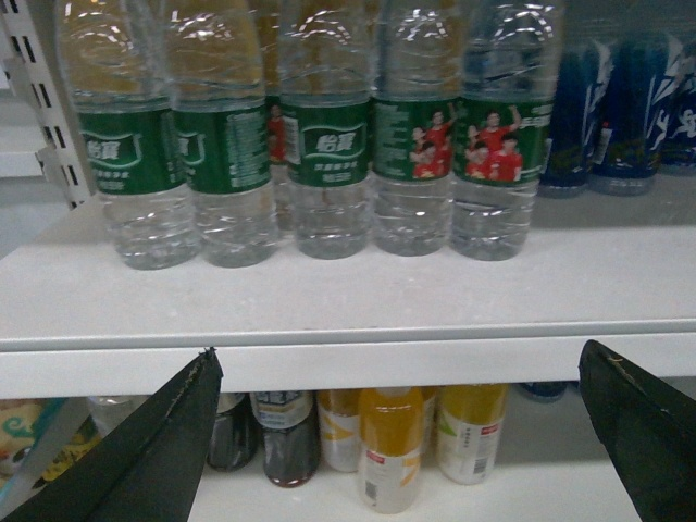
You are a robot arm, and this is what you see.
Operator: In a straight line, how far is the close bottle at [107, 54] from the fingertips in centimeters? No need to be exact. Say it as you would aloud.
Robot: Twenty-seven centimetres
